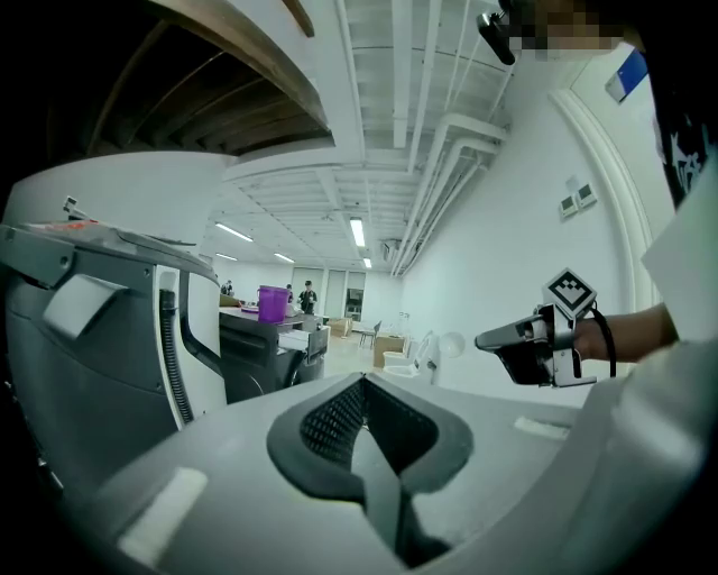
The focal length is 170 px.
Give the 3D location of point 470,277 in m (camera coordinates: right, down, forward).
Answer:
(1.073, -0.102, 1.476)

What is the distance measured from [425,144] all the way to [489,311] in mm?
1602

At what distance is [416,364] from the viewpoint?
2150 mm

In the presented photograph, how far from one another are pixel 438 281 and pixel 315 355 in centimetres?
221.5

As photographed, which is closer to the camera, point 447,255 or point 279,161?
point 279,161

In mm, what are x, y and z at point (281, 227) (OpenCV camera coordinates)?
(-1945, -1506, 3823)

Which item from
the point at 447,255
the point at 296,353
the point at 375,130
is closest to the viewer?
the point at 296,353

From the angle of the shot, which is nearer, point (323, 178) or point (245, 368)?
point (245, 368)

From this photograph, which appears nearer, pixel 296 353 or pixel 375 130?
pixel 296 353

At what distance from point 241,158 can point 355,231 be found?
6.835 feet

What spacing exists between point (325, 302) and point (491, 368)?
4476mm

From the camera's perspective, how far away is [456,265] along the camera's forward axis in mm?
1840

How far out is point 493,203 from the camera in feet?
3.571

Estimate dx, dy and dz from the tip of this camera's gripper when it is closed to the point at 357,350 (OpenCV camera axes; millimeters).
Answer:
(-80, 1589, 4182)

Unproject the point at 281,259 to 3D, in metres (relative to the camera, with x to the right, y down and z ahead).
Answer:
(-2.313, -0.835, 4.663)

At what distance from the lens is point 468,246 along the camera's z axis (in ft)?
5.071

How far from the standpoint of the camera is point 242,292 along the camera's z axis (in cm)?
453.0

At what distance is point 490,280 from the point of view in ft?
3.745

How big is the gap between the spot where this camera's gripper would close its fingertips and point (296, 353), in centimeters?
82.6

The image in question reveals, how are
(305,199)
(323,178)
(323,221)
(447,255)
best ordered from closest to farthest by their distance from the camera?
(323,178)
(447,255)
(305,199)
(323,221)

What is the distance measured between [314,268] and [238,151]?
3774 millimetres

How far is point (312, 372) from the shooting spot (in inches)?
37.78

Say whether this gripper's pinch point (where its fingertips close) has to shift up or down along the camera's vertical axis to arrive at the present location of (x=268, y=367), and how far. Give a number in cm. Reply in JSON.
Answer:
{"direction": "down", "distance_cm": 29.3}

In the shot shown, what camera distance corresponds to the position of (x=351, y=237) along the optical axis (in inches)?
144.39

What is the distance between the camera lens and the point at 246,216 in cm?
323.4

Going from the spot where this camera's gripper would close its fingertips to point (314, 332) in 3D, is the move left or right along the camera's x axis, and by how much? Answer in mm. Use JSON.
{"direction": "left", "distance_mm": 200}

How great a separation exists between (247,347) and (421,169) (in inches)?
89.97
